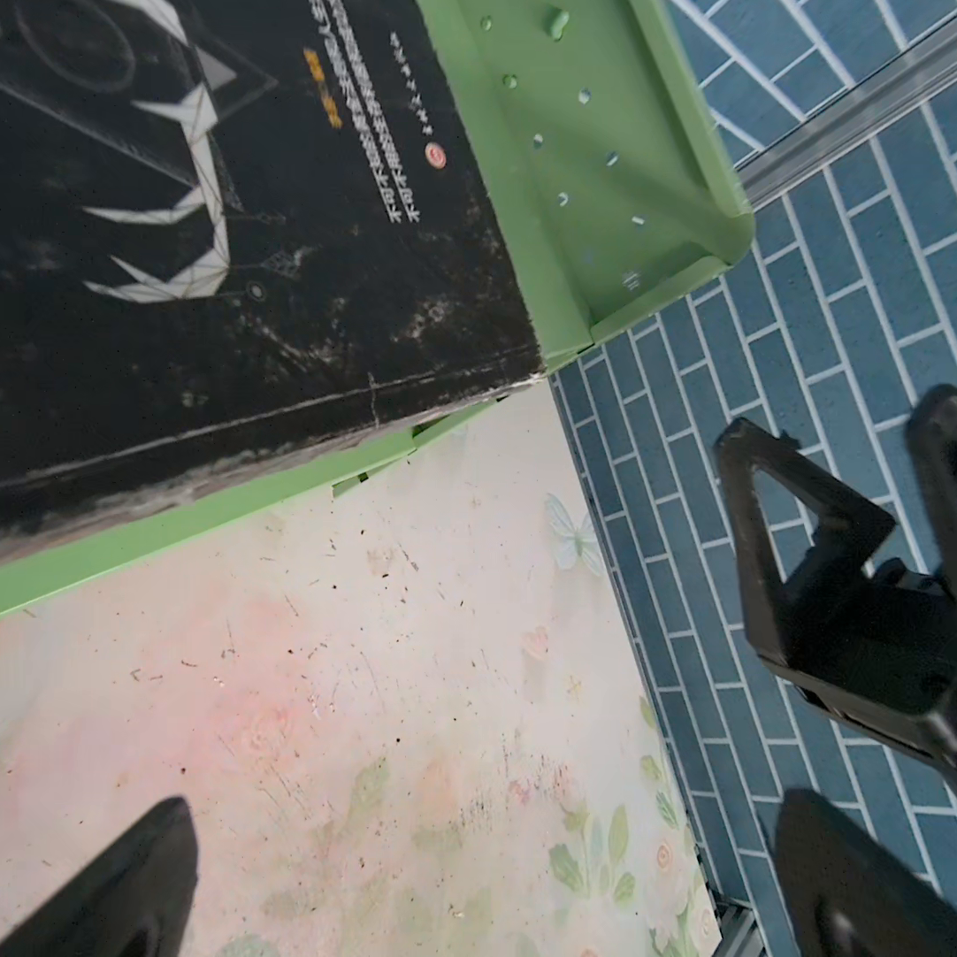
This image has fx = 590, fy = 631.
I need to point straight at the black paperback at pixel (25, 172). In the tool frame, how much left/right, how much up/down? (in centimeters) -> Left: 7.1 cm; up: 8.4 cm
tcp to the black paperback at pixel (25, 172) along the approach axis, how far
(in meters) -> 0.038 m
